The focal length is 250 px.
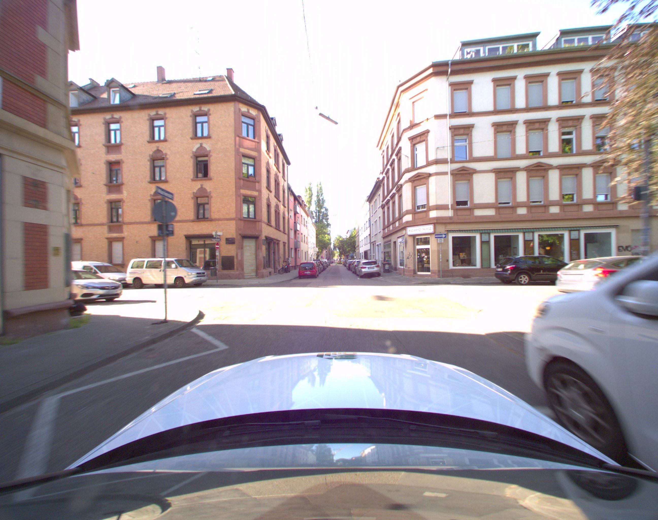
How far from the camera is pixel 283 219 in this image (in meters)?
30.6

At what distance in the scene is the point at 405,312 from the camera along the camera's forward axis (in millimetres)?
6890

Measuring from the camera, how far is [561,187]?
1680cm

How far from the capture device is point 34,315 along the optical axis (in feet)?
16.6

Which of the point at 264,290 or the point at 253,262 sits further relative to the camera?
the point at 253,262

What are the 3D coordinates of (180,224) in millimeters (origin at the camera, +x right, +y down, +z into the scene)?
(-12448, -2731, 19955)

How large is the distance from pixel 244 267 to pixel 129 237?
10.0 meters

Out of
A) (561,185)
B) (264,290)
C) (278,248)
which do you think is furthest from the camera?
(278,248)

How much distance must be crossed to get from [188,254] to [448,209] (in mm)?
20323

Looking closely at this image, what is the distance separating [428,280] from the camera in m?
16.7

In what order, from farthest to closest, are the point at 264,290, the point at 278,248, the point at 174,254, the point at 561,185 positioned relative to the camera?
the point at 278,248 > the point at 174,254 > the point at 561,185 > the point at 264,290

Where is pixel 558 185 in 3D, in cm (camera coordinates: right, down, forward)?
(1541, -491, 1687)

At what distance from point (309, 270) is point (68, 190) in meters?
16.5

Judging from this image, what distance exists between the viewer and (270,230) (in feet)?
77.8

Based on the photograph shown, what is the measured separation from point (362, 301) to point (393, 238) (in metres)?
16.6

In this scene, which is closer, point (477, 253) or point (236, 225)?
point (477, 253)

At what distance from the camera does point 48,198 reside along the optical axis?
534cm

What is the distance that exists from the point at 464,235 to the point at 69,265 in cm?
1954

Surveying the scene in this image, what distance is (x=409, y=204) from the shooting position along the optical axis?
19.3 m

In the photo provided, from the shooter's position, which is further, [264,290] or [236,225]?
[236,225]

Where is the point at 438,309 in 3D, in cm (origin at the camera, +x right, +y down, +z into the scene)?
(309, 149, 725)

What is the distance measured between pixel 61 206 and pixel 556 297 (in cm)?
898

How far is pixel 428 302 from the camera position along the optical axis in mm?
8470
